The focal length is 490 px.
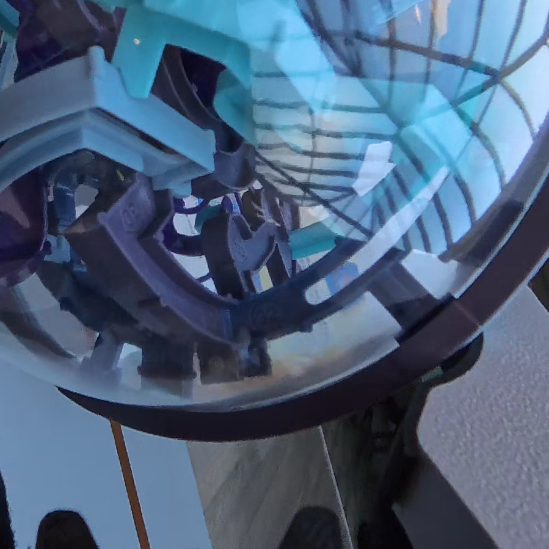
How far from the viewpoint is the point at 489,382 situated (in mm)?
87

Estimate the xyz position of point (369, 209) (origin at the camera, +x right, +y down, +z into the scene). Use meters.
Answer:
(0.015, -0.011, 0.086)

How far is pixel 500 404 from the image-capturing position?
0.272 feet

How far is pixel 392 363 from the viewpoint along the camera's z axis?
0.316 ft

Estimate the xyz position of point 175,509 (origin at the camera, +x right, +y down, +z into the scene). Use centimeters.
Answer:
(-15.6, 35.1, 74.1)

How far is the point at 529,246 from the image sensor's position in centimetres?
9.2

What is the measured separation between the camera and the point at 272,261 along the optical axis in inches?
3.46

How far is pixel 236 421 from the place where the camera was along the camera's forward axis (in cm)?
10.2

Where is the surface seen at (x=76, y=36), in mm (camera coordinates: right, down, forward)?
(-33, -40, 76)

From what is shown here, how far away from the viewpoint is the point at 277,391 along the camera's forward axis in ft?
0.31

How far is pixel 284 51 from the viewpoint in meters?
0.07

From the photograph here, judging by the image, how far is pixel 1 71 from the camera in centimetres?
7.9

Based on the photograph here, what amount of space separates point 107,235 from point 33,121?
2.1 centimetres
